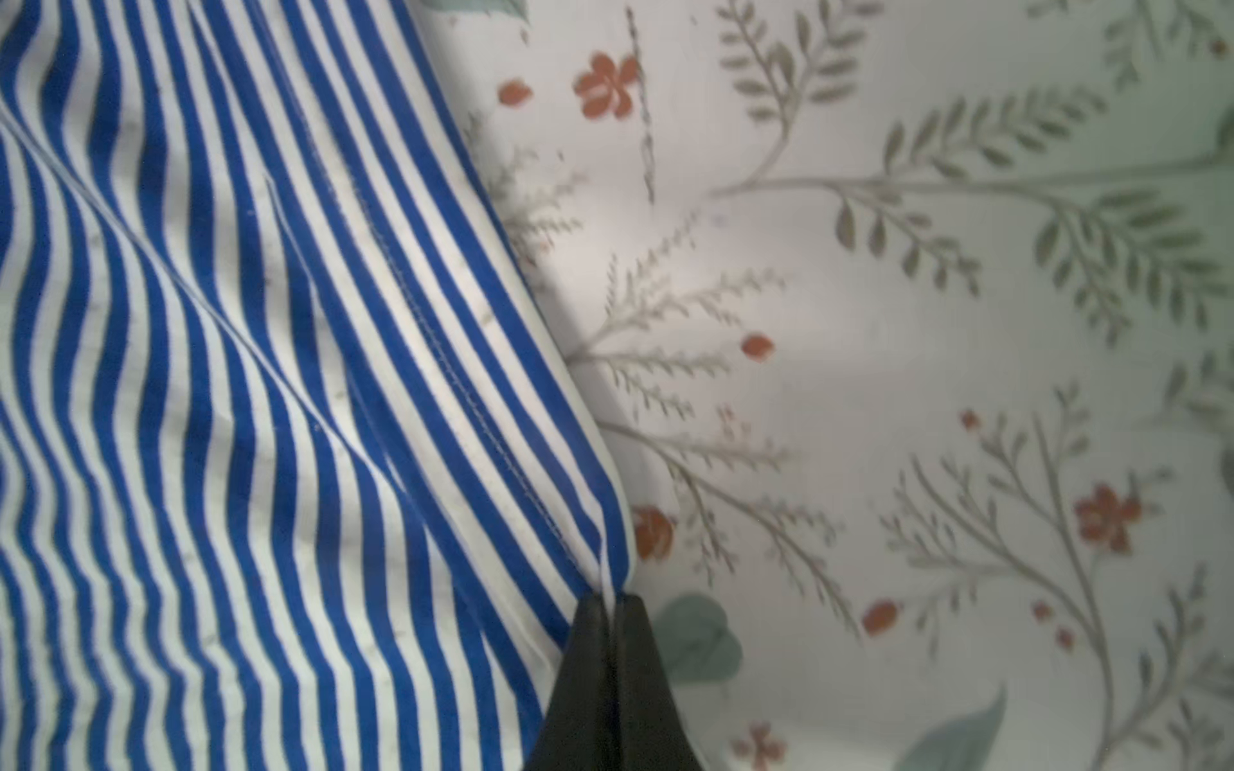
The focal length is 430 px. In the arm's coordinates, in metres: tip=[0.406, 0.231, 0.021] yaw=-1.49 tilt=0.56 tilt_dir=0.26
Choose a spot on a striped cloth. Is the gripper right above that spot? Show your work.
Striped cloth: pixel (234, 401)
Spot straight below the gripper: (609, 615)
Offset right in the picture ≈ -0.091 m
Offset up in the picture ≈ 0.046 m
Picture right, in the arm's axes = (cos(yaw), sin(yaw)) = (cos(-1.49), sin(-1.49)) = (0.081, -0.997)
Picture up, in the arm's axes = (-sin(yaw), cos(yaw)) = (0.997, 0.081)
Move = offset right * picture right + offset up * picture up = -0.091 * (0.081, -0.997) + 0.046 * (0.997, 0.081) = (0.038, 0.094) m
Goal = tip + move = (0.406, 0.231) + (0.038, 0.094) = (0.444, 0.325) m
Distance to move = sqrt(0.038^2 + 0.094^2) = 0.101 m
Lined up (within 0.02 m)? 0.101 >= 0.02, so no
